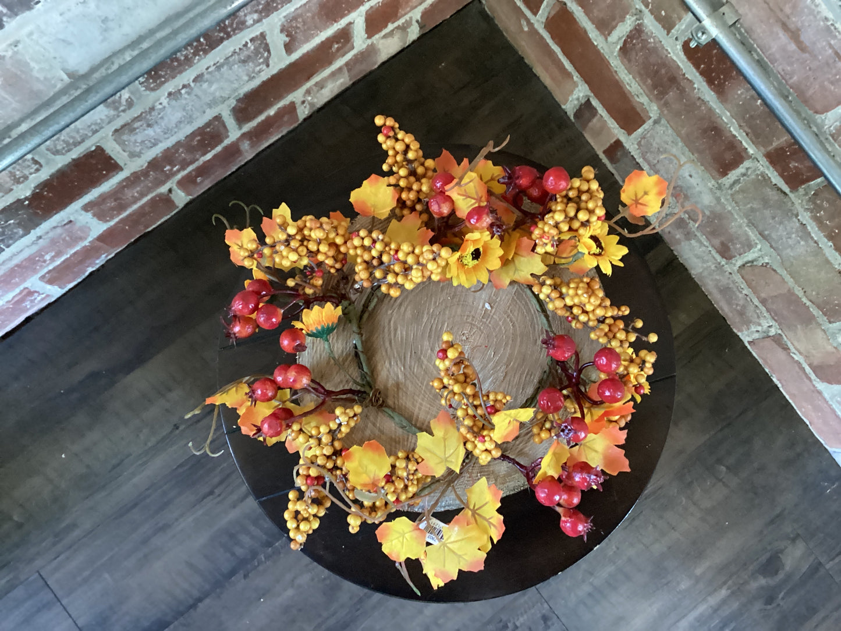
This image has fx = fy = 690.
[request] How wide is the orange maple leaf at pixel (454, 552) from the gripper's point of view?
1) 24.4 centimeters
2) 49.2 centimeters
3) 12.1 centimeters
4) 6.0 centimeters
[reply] 4
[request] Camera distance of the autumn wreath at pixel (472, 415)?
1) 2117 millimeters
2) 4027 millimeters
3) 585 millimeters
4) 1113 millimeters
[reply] 3
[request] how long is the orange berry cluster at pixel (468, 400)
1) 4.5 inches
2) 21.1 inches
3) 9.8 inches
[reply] 1
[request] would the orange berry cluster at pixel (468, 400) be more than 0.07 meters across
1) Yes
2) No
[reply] 2
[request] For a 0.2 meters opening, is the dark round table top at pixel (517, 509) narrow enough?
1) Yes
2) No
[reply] 2
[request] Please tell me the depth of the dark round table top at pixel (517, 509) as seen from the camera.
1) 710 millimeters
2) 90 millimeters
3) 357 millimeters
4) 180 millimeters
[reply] 1
